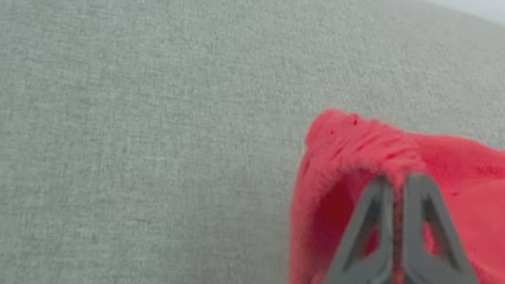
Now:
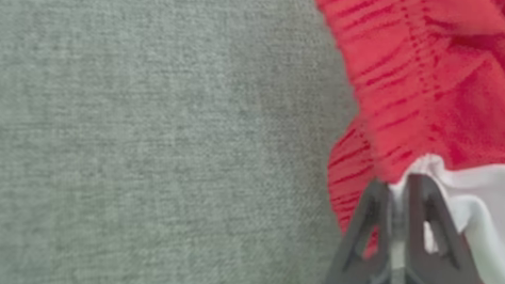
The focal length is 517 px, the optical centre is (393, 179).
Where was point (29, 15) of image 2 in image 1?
out of view
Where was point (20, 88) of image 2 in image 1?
out of view
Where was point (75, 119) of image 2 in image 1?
out of view
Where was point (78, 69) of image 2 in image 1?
out of view
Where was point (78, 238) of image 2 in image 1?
out of view
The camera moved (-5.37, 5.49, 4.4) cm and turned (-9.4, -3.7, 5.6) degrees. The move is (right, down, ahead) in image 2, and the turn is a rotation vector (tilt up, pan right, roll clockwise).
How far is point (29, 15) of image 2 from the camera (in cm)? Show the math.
In image 1: out of view, so can't triangulate
Depth ≈ 12.1 cm
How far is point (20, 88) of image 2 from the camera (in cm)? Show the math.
In image 1: out of view, so can't triangulate
Depth ≈ 11.3 cm
